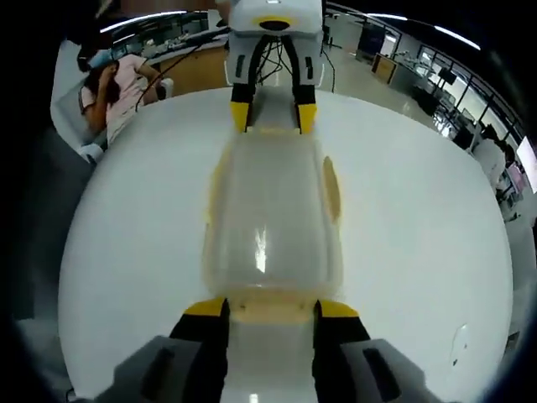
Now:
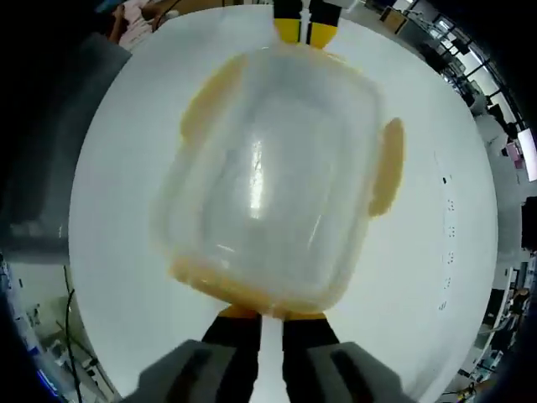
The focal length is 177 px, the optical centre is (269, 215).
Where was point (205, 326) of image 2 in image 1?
out of view
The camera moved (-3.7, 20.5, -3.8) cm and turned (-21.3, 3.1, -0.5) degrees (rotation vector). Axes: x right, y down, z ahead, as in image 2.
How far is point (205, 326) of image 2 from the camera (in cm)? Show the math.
Match in image 1: out of view, so can't triangulate
Estimated depth ≈ 14.0 cm
